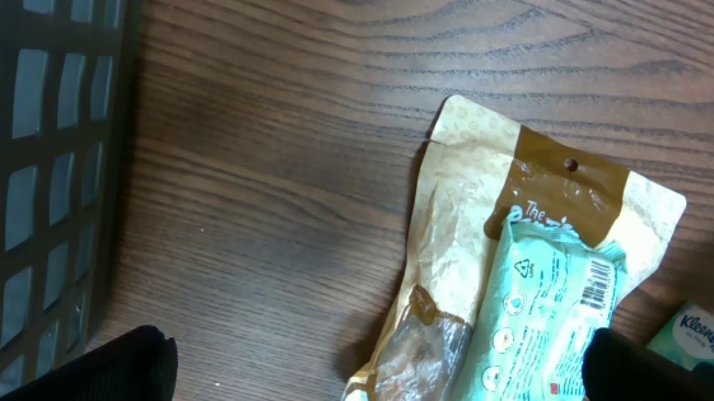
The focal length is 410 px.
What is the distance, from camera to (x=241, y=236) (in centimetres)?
24.0

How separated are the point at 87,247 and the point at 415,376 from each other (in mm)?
173

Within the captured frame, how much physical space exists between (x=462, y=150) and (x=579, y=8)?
3.69 inches

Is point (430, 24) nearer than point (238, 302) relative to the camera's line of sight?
Yes

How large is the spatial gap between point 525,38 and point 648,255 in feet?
0.465

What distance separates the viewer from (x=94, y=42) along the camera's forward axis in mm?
152

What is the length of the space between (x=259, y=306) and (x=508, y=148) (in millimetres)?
171

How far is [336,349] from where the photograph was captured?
0.259 metres

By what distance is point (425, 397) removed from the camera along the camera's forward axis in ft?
0.704

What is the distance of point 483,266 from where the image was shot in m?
0.209

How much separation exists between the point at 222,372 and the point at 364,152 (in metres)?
0.168

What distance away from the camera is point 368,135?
0.738 ft

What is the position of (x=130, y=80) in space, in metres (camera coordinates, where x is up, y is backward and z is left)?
(0.062, -0.215, 0.117)

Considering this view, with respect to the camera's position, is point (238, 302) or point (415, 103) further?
point (238, 302)

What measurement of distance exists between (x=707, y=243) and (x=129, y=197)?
0.340 meters

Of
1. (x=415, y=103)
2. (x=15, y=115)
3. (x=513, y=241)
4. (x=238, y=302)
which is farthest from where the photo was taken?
(x=238, y=302)

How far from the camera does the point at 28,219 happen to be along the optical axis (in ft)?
0.467

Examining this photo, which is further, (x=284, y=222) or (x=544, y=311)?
(x=284, y=222)

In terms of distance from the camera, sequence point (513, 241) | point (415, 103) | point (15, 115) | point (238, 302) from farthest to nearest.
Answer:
point (238, 302), point (415, 103), point (513, 241), point (15, 115)

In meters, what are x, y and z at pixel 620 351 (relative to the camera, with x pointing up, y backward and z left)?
(-0.030, -0.080, -0.052)

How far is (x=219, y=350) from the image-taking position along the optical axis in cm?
26.0

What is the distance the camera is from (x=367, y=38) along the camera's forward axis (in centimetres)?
21.2

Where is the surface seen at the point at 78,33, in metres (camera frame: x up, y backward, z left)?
(0.056, -0.141, 0.094)
